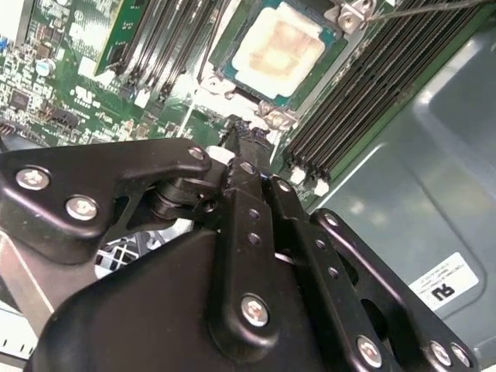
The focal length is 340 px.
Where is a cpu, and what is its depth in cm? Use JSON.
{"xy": [287, 41], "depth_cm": 19.1}
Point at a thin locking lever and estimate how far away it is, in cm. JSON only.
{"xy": [431, 9], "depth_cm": 18.3}
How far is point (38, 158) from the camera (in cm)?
7.5
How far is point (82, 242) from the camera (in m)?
0.066
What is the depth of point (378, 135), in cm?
22.8
